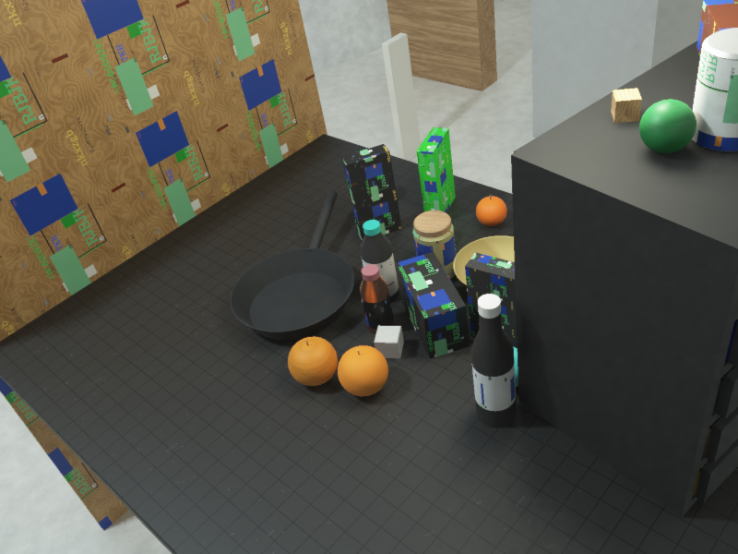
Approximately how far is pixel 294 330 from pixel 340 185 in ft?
1.760

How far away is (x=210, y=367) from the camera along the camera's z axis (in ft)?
4.098

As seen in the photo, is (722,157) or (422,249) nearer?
(722,157)

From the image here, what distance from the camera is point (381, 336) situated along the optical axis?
46.60 inches

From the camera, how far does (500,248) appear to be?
1341 mm

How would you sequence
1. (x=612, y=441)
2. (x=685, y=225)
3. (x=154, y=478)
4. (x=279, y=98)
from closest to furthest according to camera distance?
(x=685, y=225) < (x=612, y=441) < (x=154, y=478) < (x=279, y=98)

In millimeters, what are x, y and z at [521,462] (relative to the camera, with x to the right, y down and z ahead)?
(219, 265, 1000)

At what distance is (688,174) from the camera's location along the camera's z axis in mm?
728

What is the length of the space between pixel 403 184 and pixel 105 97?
0.662m

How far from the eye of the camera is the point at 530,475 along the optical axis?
981 millimetres

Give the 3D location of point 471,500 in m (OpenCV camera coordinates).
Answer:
(0.142, 0.310, 0.966)

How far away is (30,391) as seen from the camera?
1275mm

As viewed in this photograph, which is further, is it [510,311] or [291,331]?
[291,331]

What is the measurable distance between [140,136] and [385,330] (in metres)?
0.701

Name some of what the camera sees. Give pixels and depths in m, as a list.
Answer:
- bottle (493, 367): 0.967 m

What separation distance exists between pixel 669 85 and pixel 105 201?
1.107 meters

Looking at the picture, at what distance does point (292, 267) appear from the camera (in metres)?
1.413

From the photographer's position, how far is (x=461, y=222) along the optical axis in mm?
1465
